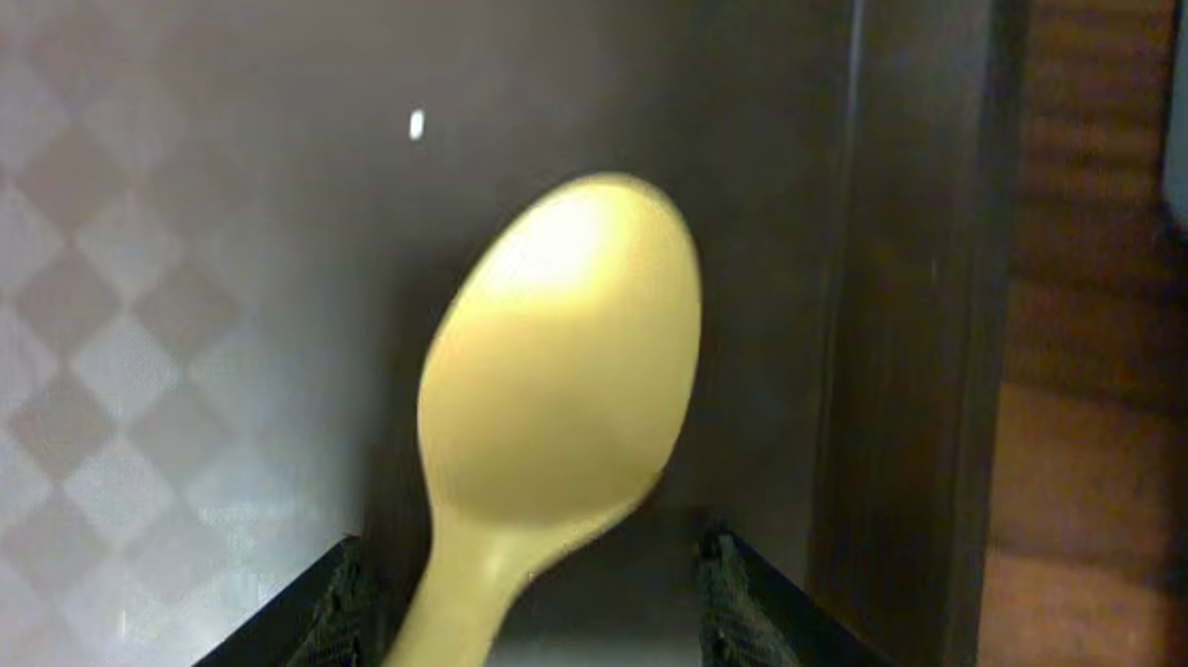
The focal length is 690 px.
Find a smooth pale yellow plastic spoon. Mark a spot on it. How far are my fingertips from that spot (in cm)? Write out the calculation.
Where the fingertips would meet: at (521, 594), depth ≈ 9.5 cm
Smooth pale yellow plastic spoon: at (555, 367), depth ≈ 8.7 cm
Forward = object depth - fingertip depth = 8.7 - 9.5 = -0.8 cm
Right of the fingertips ≈ 0.4 cm
Down from the fingertips ≈ -3.2 cm
Distance = √(forward² + right² + down²) = √((-0.8)² + 0.4² + (-3.2)²) = 3.3 cm
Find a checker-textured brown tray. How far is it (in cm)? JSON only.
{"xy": [64, 282], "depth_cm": 9.9}
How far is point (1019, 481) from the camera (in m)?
0.098
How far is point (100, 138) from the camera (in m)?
0.098
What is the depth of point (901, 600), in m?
0.096
